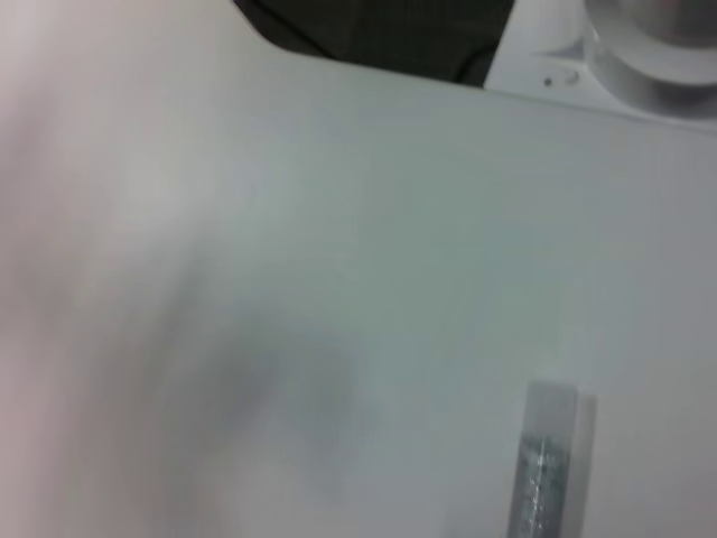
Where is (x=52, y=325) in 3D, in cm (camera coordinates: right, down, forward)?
(-13.2, 2.3, 30.3)

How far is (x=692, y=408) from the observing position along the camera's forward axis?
210mm

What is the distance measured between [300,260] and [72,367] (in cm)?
11.3

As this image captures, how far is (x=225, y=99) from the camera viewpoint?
0.294 metres

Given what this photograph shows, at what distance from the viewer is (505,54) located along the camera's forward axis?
73.9 cm

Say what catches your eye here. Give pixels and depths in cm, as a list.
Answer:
- stick [550, 461]: 22.1 cm

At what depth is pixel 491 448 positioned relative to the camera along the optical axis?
22.8 centimetres

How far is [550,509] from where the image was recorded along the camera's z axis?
0.716ft

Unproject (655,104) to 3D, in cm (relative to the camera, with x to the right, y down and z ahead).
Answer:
(30.0, -16.5, 67.8)

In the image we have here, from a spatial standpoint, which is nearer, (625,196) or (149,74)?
(625,196)

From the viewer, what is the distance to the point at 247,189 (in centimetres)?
28.1

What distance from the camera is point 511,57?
2.421 feet

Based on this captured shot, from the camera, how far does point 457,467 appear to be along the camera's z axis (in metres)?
0.231

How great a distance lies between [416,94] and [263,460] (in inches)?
5.92

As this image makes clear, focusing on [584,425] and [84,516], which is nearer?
[584,425]

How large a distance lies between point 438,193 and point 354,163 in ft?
0.121
